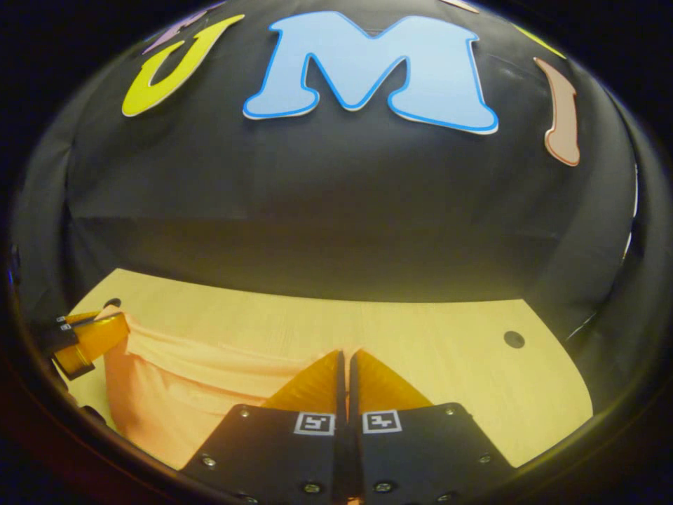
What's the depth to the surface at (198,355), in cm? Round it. 25 cm
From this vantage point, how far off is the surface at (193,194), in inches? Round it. 12 in
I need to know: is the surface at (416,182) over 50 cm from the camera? no
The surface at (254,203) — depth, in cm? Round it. 30 cm
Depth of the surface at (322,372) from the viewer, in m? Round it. 0.11 m
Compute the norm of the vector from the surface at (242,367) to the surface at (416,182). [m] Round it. 0.37 m
